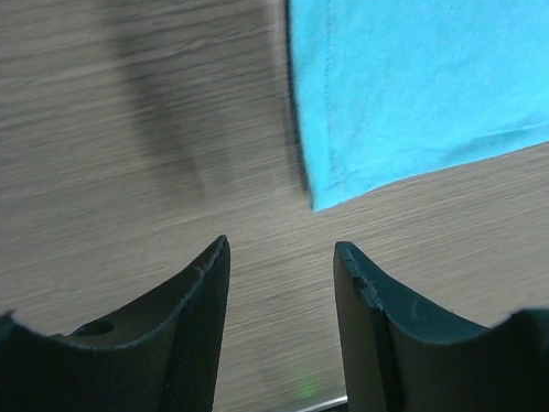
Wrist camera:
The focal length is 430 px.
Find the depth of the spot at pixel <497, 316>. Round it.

About 30 cm from the camera.

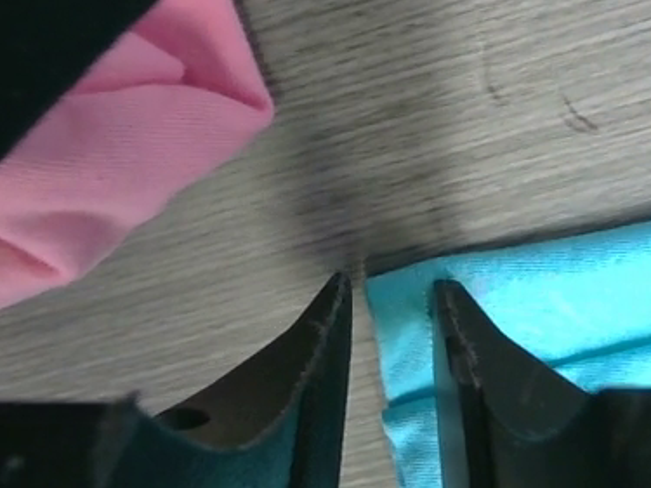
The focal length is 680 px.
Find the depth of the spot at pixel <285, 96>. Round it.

About 13 cm from the camera.

